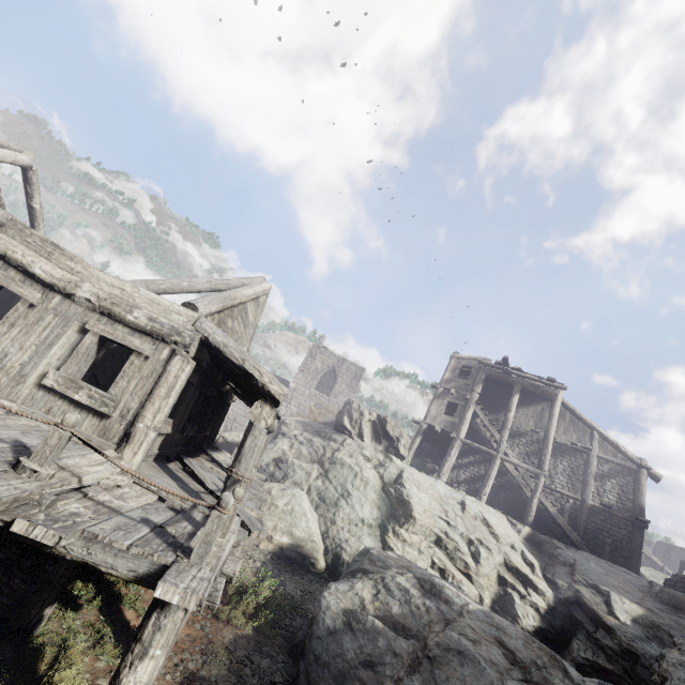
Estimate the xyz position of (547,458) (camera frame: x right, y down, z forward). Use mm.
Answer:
(11539, 6538, 19281)

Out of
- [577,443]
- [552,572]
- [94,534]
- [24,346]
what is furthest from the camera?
[577,443]

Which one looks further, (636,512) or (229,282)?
(636,512)

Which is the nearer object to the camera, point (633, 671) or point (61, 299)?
point (61, 299)

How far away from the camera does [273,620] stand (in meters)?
8.68

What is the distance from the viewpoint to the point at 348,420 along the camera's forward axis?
62.7ft

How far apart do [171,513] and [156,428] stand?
1573mm

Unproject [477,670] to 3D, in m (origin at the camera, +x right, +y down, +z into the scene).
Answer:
(2.25, 5.46, 5.70)

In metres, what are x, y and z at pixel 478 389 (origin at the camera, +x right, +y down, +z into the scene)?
(8.90, 3.04, 22.33)

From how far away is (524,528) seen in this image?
54.1ft

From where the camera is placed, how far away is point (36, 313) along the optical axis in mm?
6660

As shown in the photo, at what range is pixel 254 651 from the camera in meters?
7.22

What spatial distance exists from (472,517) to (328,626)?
34.6 ft

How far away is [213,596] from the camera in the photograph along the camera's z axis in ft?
12.6

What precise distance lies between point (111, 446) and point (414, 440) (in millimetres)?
18482

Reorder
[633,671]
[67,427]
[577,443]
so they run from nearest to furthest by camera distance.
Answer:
[67,427] → [633,671] → [577,443]

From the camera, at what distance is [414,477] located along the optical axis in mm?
15867

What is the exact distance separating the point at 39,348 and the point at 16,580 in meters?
3.82

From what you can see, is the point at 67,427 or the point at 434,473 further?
the point at 434,473

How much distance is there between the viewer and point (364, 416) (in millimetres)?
18844

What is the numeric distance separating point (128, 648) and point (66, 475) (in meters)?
2.17

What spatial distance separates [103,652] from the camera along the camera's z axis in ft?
18.0

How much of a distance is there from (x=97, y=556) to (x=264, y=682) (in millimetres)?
5082
